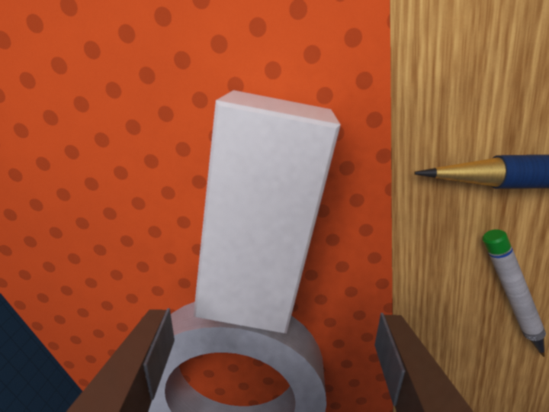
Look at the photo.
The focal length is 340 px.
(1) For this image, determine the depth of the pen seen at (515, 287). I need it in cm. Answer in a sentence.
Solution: I'd estimate 17.0cm.
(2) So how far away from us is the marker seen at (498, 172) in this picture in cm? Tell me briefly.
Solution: 14.4cm.
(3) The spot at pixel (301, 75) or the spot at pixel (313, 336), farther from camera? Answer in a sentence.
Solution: It would be the spot at pixel (313, 336).
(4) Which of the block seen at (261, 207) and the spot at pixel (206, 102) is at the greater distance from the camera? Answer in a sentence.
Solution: The spot at pixel (206, 102), it's more distant.
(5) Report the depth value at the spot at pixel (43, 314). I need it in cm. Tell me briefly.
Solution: Depth: 21.0cm.
